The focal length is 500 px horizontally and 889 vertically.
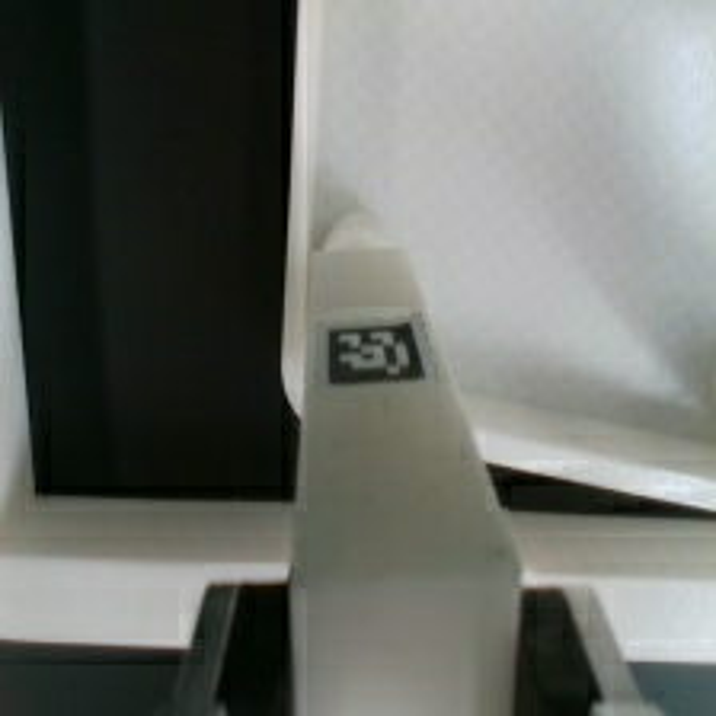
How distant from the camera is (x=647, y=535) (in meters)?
0.21

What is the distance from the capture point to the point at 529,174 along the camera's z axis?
0.20 meters

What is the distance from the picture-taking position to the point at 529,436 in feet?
0.64

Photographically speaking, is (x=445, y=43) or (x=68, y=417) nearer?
(x=445, y=43)

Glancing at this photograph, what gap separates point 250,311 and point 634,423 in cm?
16.4

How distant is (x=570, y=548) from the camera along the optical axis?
206mm

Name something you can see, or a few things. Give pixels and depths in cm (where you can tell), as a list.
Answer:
- tabletop [544,193]: 20.1 cm
- leg [401,481]

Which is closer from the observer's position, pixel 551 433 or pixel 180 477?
pixel 551 433

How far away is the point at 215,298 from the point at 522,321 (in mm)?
127

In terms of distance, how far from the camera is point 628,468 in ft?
0.62

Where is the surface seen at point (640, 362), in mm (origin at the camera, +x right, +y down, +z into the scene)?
(116, 2, 212)

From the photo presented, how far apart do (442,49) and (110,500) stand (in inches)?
6.83

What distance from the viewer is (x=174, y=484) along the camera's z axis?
0.723 ft

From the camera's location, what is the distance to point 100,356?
211mm

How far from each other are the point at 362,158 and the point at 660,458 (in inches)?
5.26

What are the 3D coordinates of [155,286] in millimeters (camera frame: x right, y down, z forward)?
(-85, -15, 207)

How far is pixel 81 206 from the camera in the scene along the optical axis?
202 millimetres
